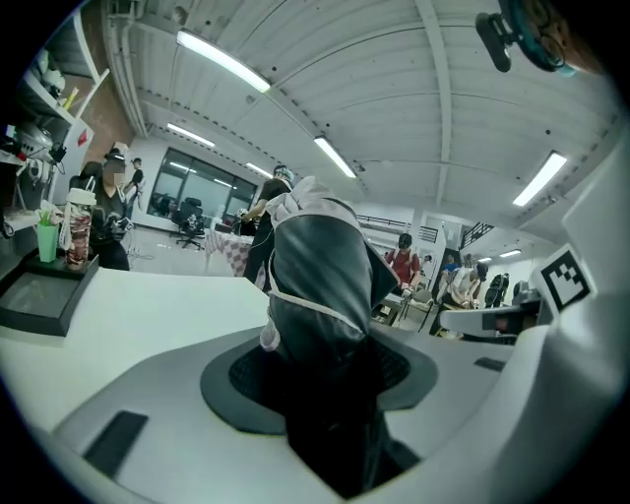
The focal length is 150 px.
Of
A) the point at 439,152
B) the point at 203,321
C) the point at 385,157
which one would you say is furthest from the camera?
the point at 385,157

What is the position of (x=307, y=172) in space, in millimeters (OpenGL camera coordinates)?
(-296, 2284, -4046)

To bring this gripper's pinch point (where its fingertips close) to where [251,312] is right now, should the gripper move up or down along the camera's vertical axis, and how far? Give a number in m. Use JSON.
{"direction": "down", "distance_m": 0.132}

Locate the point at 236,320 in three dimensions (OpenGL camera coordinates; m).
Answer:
(-0.212, -0.183, -0.341)

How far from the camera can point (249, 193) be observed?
15.153 feet

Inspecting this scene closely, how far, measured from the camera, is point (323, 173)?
12.554 ft

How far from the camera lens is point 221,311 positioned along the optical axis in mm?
351

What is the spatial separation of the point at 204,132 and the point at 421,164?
4645 millimetres

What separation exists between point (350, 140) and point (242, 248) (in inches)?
96.48

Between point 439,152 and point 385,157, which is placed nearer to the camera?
point 439,152

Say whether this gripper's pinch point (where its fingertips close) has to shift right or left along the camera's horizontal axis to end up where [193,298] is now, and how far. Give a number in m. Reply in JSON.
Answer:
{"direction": "left", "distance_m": 0.366}

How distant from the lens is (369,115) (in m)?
1.548

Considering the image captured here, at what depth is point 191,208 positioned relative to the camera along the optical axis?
3.130 metres

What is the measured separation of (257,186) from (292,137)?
2.662m

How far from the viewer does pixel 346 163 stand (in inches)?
96.04

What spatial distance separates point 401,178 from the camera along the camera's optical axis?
110.09 inches

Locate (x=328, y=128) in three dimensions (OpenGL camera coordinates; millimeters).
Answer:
(174, 2034, -2057)

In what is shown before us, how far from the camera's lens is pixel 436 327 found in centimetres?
192.0

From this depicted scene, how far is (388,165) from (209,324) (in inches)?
111.54

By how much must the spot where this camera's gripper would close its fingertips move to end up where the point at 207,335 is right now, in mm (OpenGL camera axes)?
(-244, -127, -139)

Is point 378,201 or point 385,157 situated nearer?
point 385,157

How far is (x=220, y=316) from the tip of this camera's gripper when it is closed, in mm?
362

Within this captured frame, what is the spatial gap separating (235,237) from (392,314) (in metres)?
2.010

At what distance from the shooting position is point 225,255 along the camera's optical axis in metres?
1.397

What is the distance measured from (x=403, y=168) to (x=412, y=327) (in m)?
3.104

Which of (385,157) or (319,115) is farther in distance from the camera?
(385,157)

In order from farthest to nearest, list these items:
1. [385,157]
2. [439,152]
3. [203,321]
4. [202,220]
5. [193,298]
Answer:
[202,220], [385,157], [439,152], [193,298], [203,321]
